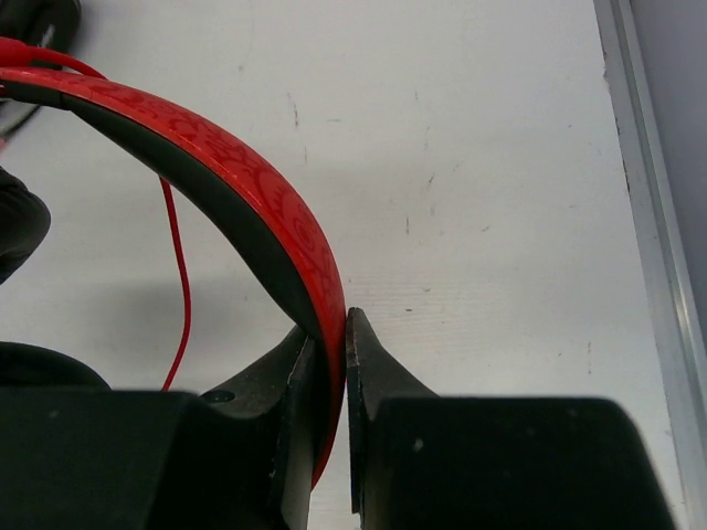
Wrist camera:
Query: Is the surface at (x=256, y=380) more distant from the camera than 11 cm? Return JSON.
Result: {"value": false}
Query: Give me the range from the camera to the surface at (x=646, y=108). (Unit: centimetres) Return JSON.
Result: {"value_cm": 39.5}
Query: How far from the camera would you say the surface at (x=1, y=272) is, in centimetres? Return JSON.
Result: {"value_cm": 14.1}
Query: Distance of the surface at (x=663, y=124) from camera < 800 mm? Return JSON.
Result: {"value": true}
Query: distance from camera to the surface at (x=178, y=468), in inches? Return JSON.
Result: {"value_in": 1.3}
